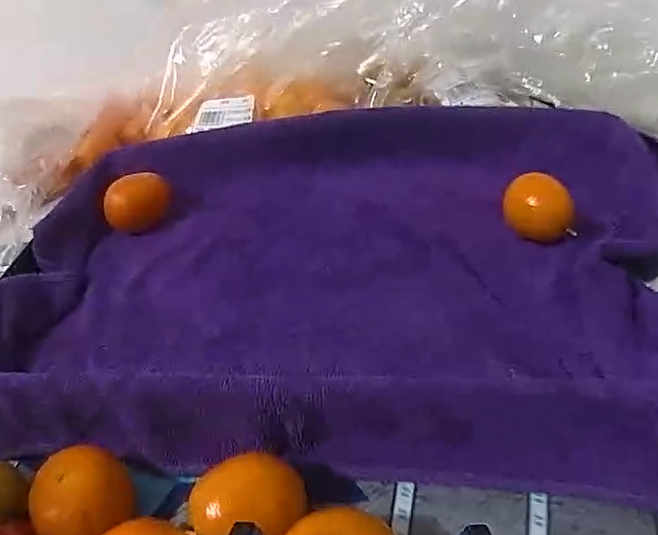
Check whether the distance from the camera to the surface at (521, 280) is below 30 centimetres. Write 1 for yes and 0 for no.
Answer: 1
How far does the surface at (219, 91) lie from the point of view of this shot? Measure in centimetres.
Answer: Estimated at 40.9 centimetres.
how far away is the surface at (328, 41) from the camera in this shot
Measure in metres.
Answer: The camera is 0.400 metres from the surface at (328, 41).
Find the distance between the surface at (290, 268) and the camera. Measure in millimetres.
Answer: 255 millimetres, roughly.
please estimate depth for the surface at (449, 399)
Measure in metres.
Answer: It's roughly 0.144 metres from the lens.
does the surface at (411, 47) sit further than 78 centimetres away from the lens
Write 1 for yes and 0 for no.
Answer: 0
